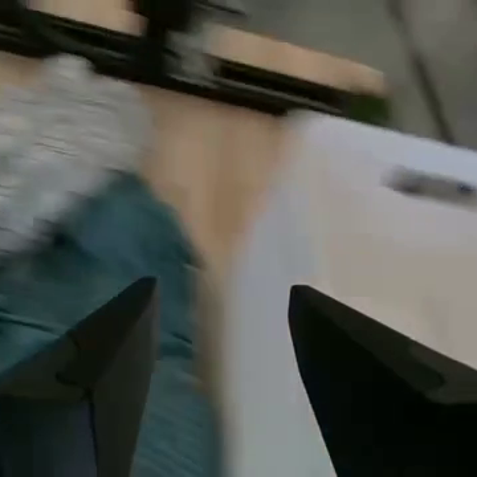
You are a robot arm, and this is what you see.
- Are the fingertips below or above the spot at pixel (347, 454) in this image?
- above
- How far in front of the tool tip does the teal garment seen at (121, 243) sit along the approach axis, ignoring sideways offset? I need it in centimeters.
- 24.3cm
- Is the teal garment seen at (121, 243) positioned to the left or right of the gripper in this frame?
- left
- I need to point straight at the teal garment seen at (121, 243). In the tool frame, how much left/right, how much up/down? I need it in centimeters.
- left 6.1cm and down 7.5cm
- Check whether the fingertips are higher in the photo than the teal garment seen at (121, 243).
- no
